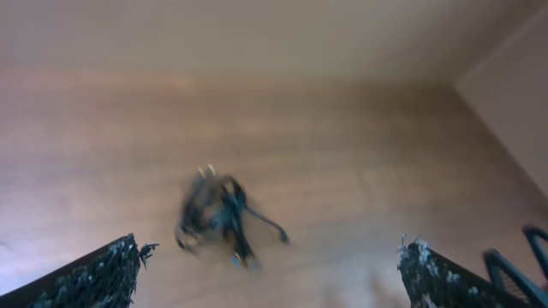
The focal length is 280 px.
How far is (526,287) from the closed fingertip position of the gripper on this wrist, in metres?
0.372

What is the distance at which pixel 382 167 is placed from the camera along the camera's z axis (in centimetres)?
63.7

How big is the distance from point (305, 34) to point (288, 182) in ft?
1.125

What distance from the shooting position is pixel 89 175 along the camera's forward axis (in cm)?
43.8

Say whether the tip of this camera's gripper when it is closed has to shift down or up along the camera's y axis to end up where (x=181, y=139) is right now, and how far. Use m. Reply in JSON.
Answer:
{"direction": "up", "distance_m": 0.063}

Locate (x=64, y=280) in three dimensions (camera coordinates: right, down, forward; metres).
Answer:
(-0.048, 0.029, 0.063)

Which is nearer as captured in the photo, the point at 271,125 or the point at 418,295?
the point at 418,295

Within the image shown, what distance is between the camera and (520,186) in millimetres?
749

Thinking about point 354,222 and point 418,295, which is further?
point 354,222

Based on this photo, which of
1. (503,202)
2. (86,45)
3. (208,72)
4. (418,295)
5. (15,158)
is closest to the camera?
(418,295)

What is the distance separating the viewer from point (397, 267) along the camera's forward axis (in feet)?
1.662

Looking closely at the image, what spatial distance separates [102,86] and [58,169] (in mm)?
191

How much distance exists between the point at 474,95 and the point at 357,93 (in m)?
0.457

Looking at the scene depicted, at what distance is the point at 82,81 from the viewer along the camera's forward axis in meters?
0.532

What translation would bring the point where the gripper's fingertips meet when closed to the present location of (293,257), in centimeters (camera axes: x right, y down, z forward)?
(3.2, 13.7, 36.4)

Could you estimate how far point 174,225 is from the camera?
434 millimetres

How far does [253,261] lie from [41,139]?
0.396m

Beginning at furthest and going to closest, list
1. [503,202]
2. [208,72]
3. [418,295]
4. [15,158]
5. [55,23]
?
[503,202] → [208,72] → [55,23] → [15,158] → [418,295]

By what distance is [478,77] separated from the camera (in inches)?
35.31

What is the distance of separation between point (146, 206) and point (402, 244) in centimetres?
47.2

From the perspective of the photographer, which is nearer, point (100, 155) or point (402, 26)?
point (100, 155)

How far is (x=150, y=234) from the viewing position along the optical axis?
416mm

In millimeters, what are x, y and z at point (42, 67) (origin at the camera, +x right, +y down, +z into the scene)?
(-443, -167, 524)

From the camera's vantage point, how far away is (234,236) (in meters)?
0.451

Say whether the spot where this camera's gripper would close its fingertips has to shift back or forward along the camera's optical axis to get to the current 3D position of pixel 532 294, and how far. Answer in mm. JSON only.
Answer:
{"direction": "forward", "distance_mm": 207}

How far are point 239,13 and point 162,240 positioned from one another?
0.440 metres

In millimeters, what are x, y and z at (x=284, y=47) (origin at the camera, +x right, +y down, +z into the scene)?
(24, -250, 645)
